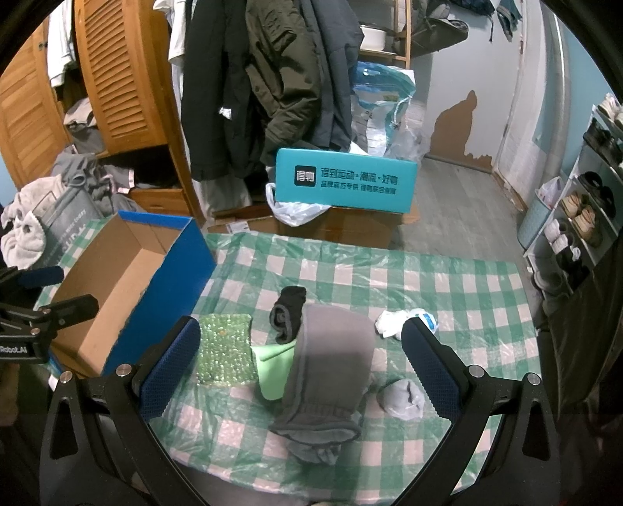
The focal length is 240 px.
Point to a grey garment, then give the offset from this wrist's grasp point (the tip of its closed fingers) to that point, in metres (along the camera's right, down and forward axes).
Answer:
[327, 374], offset (0.026, 0.091, 0.098)

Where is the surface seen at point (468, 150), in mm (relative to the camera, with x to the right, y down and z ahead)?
(1184, -720, 1288)

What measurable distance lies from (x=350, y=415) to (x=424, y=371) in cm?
16.2

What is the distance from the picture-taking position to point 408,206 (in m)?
0.560

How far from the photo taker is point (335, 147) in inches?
21.70

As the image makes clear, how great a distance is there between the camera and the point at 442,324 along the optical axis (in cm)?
32.6

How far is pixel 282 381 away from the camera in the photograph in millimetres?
286

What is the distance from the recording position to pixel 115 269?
1.279 feet

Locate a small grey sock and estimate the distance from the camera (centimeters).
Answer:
(400,397), 22.8 centimeters

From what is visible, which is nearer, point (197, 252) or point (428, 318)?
point (428, 318)

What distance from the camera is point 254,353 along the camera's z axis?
12.16 inches

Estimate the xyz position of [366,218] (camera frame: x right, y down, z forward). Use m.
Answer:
(0.173, -0.088, 0.621)

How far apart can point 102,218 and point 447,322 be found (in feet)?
3.234

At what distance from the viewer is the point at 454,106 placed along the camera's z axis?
43.07 inches

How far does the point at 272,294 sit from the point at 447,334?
0.954 feet

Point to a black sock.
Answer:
[289, 312]

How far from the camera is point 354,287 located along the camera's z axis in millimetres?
379

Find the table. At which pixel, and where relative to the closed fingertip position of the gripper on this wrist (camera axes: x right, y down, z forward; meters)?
(467, 279), offset (0.302, 0.014, 0.231)

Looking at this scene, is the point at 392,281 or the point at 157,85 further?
the point at 157,85

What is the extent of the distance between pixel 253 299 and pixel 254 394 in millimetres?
146

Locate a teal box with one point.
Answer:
[344, 185]

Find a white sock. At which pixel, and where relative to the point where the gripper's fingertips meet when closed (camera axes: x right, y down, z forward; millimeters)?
(393, 323), offset (127, 63, 179)

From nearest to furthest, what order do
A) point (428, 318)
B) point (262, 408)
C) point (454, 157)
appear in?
point (262, 408) → point (428, 318) → point (454, 157)
